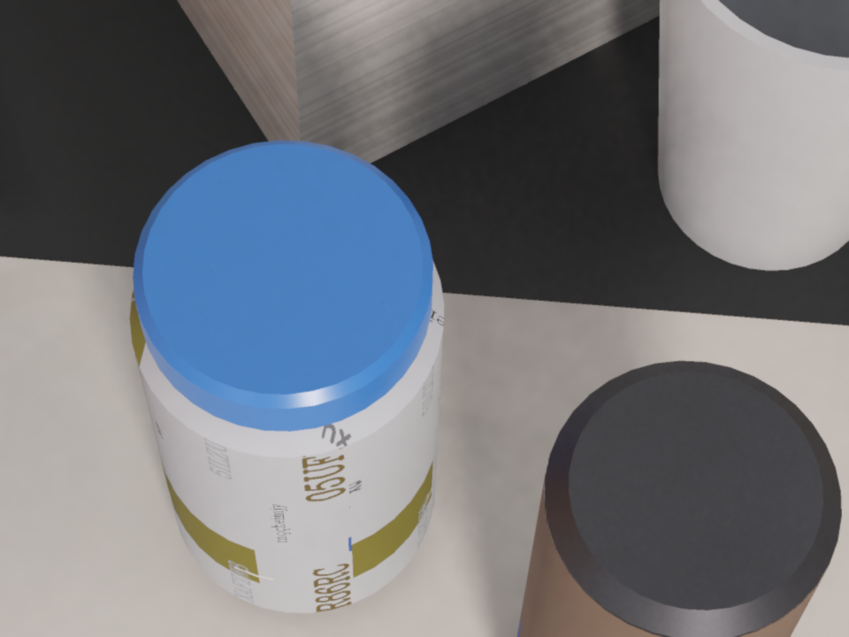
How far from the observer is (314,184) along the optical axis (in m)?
0.429

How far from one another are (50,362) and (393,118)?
0.343ft

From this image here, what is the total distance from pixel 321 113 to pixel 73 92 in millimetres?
80

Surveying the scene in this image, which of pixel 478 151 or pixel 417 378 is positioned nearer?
pixel 417 378

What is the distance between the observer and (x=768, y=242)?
21.36 inches

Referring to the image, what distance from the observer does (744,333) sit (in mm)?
552

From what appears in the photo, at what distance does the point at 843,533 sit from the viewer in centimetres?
53.0

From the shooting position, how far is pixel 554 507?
0.392m

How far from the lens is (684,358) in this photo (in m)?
0.549

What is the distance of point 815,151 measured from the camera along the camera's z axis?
19.30 inches

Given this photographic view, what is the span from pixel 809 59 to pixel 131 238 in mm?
190

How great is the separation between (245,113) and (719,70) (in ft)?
0.491

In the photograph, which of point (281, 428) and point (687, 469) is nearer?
point (687, 469)

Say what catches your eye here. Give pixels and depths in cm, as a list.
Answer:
- jar (292,371): 41.2 cm

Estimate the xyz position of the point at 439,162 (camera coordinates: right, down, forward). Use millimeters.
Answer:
(4, -40, 572)

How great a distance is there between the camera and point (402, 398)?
1.412ft

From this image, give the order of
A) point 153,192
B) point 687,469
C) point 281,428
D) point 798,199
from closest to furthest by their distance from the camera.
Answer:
point 687,469, point 281,428, point 798,199, point 153,192

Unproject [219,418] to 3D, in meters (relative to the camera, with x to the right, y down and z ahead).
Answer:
(-0.039, 0.019, 0.425)
